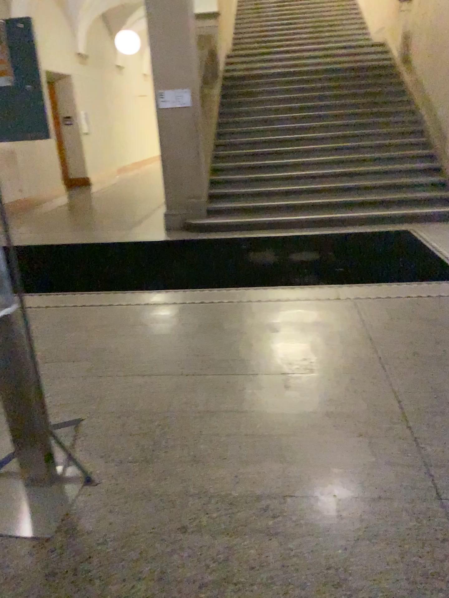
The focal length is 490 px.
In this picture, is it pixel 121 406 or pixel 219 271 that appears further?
pixel 219 271

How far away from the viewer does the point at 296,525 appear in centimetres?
183

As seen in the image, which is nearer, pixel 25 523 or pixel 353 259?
pixel 25 523

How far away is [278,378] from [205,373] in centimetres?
44

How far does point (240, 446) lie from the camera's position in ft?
7.53

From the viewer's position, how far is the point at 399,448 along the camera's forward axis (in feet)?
7.25

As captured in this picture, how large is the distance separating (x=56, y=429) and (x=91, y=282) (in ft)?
8.09

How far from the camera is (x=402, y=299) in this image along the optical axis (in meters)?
3.88

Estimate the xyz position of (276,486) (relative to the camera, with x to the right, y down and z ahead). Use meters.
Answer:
(0.22, 0.80, 2.03)

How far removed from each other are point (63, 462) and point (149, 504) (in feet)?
1.66

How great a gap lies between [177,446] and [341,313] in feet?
6.09

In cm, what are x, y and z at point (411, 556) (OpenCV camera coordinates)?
(64, 89, 168)

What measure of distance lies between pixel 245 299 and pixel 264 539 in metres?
2.52

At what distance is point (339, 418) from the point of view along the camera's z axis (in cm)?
245

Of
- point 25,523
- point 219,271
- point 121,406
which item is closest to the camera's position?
point 25,523

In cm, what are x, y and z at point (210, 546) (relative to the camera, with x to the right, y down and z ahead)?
(-5, 91, 177)

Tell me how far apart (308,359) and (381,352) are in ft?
1.49

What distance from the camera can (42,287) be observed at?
475 cm

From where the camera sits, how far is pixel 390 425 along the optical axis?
7.80 ft

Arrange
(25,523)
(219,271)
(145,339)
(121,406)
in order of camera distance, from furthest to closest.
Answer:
(219,271) → (145,339) → (121,406) → (25,523)

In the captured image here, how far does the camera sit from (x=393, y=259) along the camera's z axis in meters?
4.82

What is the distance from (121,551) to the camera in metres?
1.77

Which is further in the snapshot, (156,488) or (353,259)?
(353,259)
